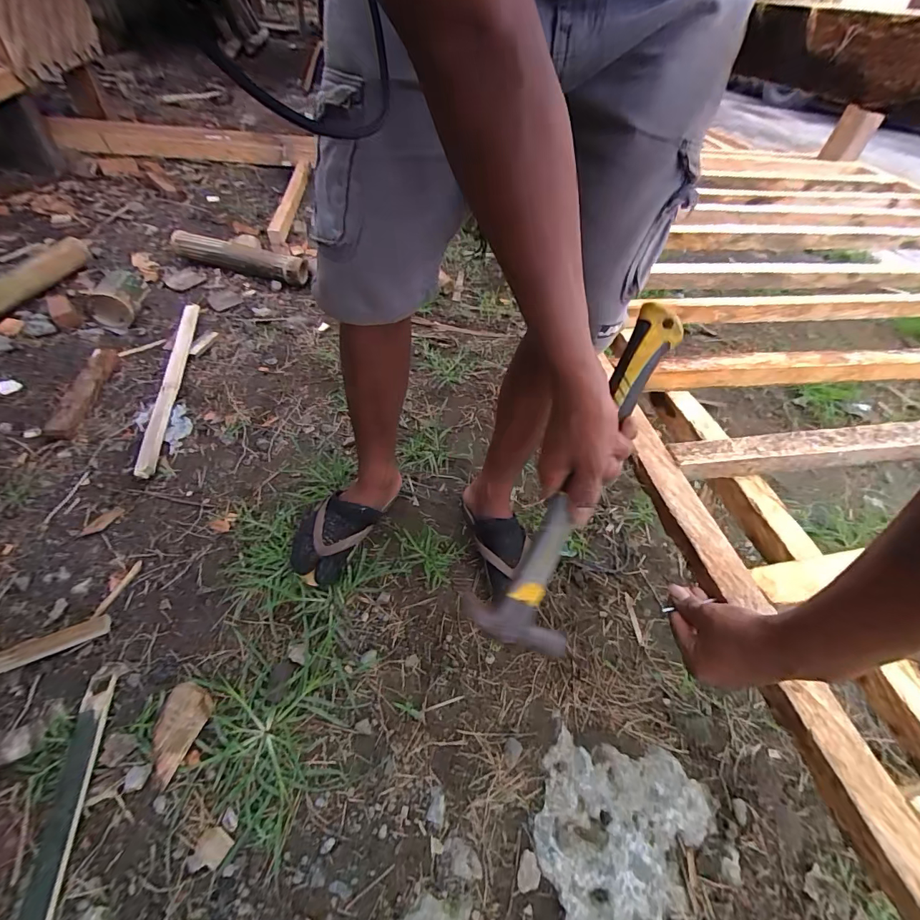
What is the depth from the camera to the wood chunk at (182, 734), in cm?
55.2
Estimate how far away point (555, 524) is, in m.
0.350
